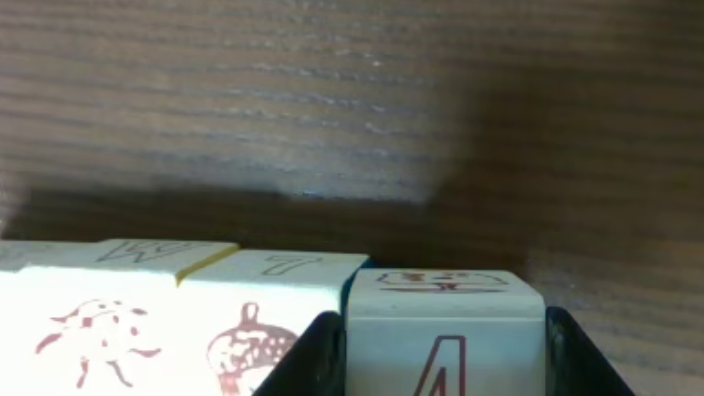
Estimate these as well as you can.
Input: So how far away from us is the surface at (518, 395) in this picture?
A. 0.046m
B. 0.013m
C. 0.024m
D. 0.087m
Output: D
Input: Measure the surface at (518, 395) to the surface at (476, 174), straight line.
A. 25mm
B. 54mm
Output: B
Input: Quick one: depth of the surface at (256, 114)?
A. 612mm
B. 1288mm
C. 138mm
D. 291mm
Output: C
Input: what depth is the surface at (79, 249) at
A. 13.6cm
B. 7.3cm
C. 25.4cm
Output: A
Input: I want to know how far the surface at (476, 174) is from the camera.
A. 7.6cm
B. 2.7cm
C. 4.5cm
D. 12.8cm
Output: D
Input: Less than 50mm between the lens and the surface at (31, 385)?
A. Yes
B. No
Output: B
